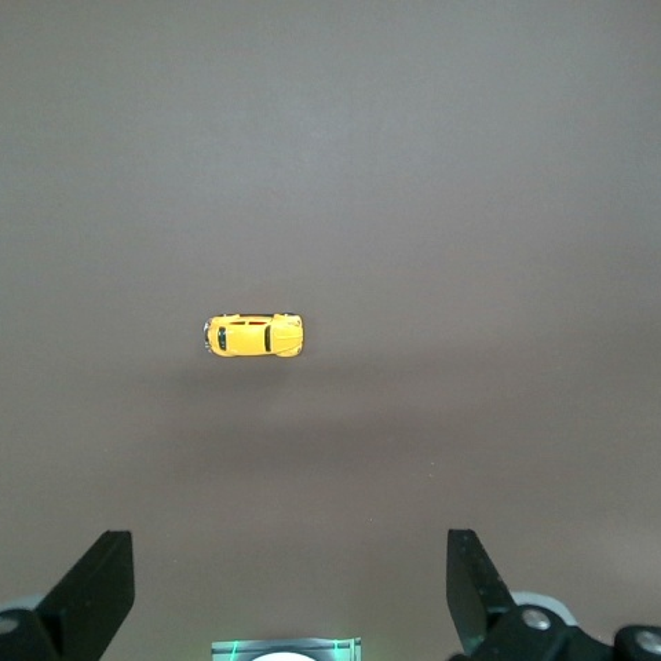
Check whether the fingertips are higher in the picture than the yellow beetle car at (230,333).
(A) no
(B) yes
(A)
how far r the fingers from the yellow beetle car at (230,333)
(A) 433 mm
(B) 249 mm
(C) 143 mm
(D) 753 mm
(A)
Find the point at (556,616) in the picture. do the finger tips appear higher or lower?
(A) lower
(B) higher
(B)
